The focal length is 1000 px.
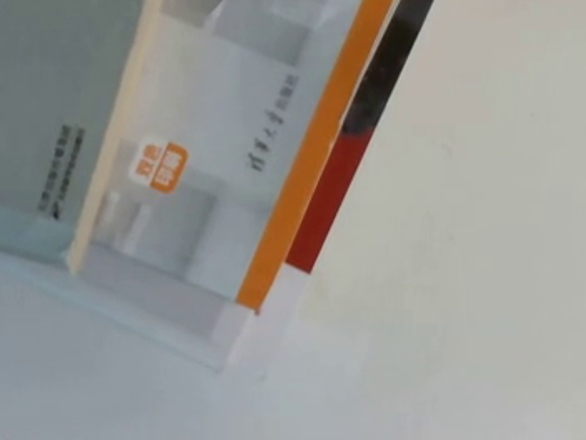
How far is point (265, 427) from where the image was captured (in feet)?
1.14

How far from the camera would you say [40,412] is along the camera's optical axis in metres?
0.34

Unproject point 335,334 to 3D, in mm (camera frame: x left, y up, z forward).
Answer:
(-15, -40, 355)

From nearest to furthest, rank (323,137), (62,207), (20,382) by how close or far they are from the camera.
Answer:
(62,207), (323,137), (20,382)

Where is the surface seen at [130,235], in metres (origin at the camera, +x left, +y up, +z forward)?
(0.046, -0.004, 0.281)

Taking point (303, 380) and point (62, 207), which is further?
point (303, 380)

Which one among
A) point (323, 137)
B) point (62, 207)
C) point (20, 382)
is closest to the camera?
point (62, 207)

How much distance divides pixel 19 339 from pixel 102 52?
0.410 ft

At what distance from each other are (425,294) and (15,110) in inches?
6.48

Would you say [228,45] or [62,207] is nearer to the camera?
[62,207]

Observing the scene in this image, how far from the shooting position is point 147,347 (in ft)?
1.14

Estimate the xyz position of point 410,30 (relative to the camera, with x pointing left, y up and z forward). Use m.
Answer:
(-0.038, 0.061, 0.330)

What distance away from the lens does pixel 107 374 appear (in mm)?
346

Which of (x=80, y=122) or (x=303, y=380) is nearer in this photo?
(x=80, y=122)

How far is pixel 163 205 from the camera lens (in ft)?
0.93

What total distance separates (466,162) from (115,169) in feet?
0.47

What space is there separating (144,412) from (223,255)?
0.296 feet

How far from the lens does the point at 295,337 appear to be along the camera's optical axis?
0.35 m

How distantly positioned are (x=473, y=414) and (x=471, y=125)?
103 mm

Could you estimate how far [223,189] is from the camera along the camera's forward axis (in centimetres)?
28.5

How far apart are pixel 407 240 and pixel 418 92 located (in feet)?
0.18

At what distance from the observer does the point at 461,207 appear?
366 millimetres

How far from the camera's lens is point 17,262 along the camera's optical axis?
27.9cm
